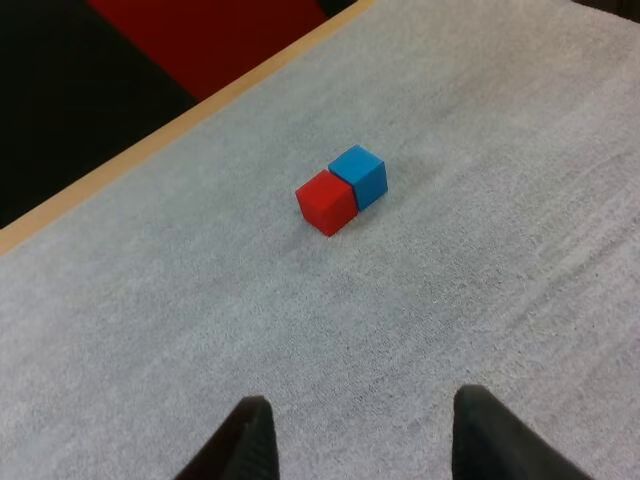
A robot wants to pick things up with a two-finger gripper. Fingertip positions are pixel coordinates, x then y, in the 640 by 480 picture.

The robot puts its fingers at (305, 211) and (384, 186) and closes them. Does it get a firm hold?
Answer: No

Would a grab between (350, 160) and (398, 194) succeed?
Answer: Yes

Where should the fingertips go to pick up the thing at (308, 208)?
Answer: [[324, 237], [388, 178]]

